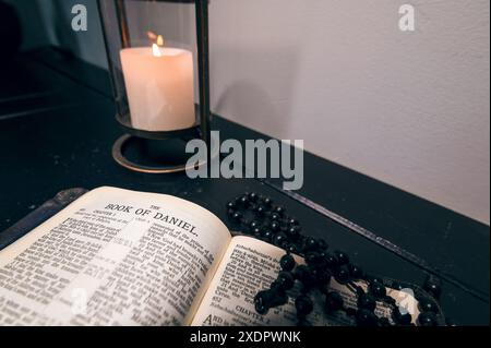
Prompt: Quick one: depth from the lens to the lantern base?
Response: 15.8 inches

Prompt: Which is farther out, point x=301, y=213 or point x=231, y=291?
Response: point x=301, y=213

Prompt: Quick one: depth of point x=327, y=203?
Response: 13.9 inches

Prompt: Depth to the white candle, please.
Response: 13.6 inches

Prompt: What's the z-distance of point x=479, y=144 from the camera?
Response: 12.4 inches

